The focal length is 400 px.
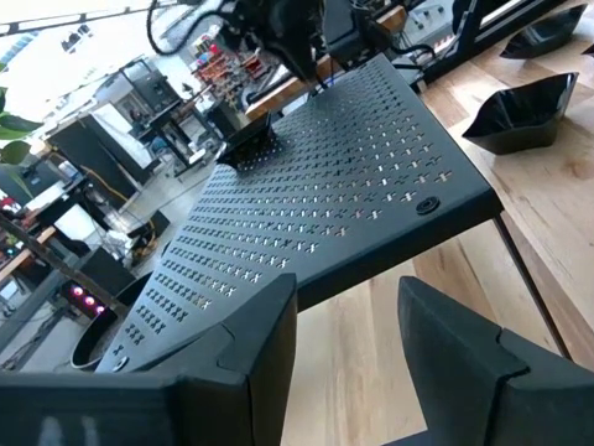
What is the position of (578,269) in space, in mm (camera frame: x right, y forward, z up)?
(186, 253, -31)

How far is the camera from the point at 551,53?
506 mm

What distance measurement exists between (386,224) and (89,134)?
536.7cm

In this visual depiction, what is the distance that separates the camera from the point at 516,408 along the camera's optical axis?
0.177ft

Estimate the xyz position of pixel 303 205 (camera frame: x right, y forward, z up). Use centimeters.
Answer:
(0.4, 23.6, 1.0)

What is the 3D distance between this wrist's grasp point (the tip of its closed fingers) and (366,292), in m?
0.27

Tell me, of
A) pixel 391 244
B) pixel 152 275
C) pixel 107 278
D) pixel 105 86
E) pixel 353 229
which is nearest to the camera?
pixel 391 244

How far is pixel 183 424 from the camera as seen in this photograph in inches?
1.42

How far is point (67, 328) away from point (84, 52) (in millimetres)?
2976

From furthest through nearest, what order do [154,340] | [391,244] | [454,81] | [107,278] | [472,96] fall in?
1. [107,278]
2. [454,81]
3. [472,96]
4. [154,340]
5. [391,244]

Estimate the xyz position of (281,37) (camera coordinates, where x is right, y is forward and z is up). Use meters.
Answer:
(-0.019, 0.509, 0.234)

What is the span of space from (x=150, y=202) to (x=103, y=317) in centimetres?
523.6

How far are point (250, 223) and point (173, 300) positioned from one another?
6.6cm

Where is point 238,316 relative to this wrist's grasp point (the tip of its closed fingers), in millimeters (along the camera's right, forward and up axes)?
(-27, -30, 2)

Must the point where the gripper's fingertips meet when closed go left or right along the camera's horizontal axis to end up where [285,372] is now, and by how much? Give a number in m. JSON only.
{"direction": "left", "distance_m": 0.018}

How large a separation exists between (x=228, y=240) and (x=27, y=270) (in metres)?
4.12

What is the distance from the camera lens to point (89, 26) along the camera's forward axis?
4472mm

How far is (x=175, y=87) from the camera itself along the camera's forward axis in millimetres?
4930

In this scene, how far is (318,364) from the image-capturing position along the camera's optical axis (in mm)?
334

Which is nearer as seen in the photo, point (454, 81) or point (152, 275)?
point (152, 275)

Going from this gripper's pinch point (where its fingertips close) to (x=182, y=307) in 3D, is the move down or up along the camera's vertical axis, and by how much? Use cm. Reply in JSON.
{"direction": "down", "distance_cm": 2.7}

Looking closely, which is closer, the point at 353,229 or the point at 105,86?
the point at 353,229

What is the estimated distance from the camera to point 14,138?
1.129ft

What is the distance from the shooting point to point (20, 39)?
4.31 m

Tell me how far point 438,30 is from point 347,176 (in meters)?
0.63

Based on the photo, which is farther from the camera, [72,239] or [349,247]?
[72,239]

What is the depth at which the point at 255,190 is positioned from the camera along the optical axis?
30.3 cm
